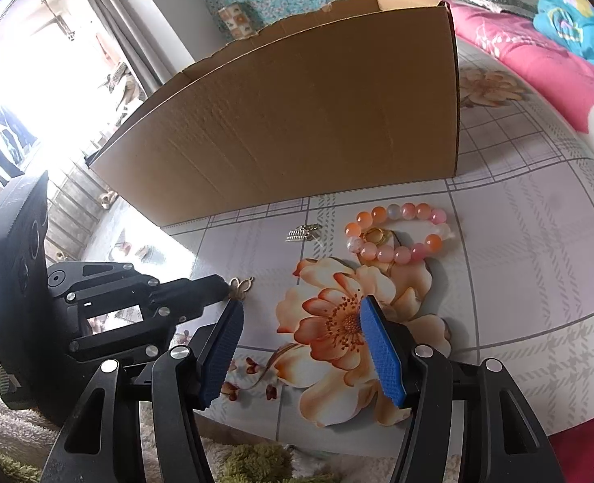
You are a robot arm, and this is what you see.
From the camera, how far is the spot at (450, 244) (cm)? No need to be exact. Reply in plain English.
The distance between the lens and the spot at (450, 244) is 12 cm.

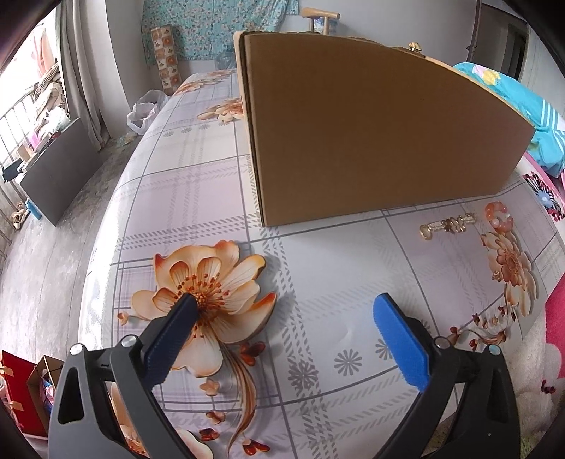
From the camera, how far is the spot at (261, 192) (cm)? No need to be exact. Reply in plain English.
The distance between the lens and the spot at (261, 192) is 12 cm.

